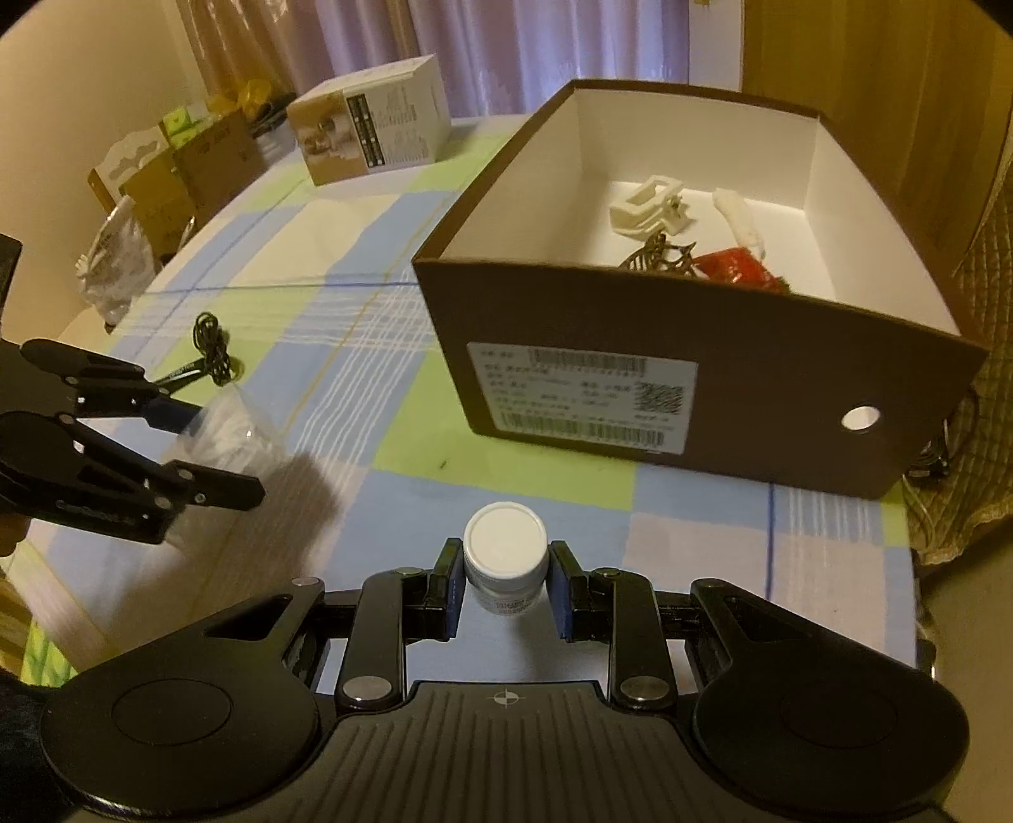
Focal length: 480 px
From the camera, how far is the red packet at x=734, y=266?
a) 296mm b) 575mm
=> a
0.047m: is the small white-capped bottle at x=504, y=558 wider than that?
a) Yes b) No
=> b
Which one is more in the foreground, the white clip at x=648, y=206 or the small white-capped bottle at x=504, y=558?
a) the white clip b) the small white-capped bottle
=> b
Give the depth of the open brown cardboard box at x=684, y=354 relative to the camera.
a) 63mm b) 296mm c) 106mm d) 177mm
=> d
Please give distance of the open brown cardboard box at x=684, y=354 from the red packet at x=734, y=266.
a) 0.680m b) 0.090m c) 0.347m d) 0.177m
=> d
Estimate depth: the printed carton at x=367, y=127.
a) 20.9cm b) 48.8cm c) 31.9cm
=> b
